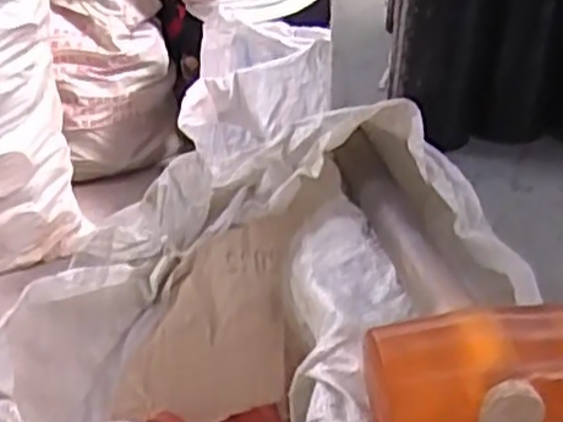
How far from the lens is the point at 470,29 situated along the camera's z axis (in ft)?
1.984

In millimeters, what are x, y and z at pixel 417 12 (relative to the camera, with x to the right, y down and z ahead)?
(102, -149, 602)

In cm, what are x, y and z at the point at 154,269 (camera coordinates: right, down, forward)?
(-9.6, 4.4, 60.5)

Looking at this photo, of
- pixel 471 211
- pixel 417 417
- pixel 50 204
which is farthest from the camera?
pixel 50 204

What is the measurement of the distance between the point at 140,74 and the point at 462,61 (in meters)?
1.350

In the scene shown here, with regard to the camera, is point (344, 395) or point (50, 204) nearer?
point (344, 395)

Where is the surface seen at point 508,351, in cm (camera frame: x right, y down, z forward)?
(10.4, 6.4, 38.8)

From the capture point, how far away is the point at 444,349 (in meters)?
0.389

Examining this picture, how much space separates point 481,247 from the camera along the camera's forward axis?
50.2 cm

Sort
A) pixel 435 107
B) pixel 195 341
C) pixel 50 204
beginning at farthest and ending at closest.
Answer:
pixel 50 204 > pixel 195 341 > pixel 435 107

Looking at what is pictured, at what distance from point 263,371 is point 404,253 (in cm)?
42.8

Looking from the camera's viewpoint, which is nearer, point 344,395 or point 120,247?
point 344,395

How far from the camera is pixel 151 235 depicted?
61.7cm

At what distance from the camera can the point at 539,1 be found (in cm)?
59.9

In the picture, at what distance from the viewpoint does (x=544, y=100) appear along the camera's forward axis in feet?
2.115

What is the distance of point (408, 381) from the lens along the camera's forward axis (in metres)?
0.379

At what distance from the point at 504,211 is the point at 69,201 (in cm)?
131.8

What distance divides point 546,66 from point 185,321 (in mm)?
438

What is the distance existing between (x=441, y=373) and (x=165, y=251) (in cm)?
27.2

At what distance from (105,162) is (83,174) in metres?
0.063

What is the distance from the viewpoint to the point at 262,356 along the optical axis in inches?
33.77

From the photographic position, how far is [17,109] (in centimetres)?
155.6

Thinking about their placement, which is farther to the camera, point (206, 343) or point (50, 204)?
point (50, 204)
